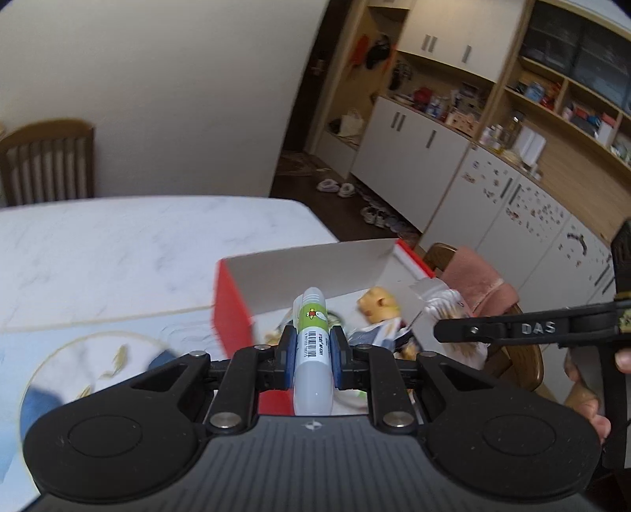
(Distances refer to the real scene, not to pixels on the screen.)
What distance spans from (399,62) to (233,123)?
184.0 cm

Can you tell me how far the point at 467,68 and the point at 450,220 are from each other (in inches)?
44.59

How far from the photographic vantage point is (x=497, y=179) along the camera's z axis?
155.0 centimetres

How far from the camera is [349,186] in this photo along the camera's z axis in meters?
2.641

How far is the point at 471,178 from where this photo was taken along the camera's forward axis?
1.708 metres

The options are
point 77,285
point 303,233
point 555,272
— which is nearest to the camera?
point 77,285

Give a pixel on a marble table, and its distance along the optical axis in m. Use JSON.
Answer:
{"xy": [118, 244], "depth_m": 0.401}

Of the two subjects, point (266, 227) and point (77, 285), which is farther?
point (266, 227)

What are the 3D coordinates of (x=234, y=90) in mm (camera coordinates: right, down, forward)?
(-323, -708, 1039)

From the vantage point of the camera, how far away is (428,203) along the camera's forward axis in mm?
2039

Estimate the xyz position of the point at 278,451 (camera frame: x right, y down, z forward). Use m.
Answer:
(-0.007, 0.037, 0.050)

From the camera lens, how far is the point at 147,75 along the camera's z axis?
81.0cm

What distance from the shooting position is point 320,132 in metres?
2.996

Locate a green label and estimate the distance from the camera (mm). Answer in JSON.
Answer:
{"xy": [312, 316], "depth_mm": 153}

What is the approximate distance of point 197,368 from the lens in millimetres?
84

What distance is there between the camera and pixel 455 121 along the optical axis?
1894 mm

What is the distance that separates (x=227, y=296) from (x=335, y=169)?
9.253 ft

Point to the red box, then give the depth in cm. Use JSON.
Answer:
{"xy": [230, 310], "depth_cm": 27.6}

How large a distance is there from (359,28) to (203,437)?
3285 millimetres

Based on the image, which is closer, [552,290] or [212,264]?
[212,264]
